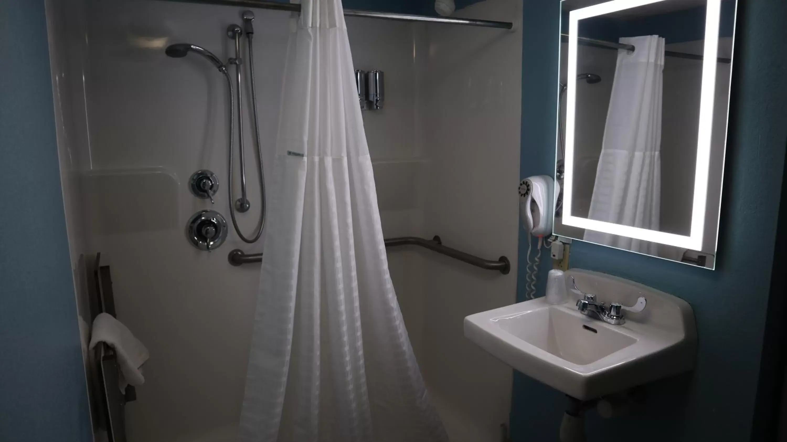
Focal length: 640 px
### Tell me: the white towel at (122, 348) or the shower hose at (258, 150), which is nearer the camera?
white towel

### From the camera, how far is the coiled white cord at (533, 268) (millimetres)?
2144

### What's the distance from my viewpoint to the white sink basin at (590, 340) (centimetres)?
181.0

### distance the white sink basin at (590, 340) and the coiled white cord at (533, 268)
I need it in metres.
0.389

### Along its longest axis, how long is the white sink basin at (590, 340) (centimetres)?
61.3

